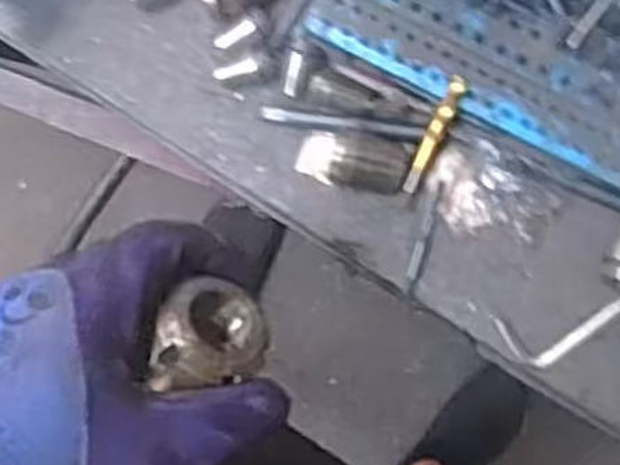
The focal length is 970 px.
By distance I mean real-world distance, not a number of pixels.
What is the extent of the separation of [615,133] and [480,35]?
0.09 meters

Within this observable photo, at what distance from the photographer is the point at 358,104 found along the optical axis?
1.712ft

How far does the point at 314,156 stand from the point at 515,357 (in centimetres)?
15.5

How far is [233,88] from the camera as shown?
54.0 cm

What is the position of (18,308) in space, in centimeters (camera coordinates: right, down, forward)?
(-9.9, 2.5, 35.6)

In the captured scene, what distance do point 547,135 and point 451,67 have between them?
0.06 m

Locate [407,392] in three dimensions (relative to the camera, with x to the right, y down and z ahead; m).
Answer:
(0.131, 0.208, 1.302)

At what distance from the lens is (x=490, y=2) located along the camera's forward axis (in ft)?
1.65

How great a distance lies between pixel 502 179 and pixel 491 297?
0.07 meters

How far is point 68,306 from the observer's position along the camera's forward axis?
352 millimetres

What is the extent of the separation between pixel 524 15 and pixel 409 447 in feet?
2.92

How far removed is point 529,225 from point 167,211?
2.808 ft

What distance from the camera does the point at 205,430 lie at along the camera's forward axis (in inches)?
14.57

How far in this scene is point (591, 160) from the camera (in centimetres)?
51.2

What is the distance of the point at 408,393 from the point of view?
1301 millimetres

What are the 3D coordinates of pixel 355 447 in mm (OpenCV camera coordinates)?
(64, 278, 1305)

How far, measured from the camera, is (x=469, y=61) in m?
0.52

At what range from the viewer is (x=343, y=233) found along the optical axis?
21.32 inches
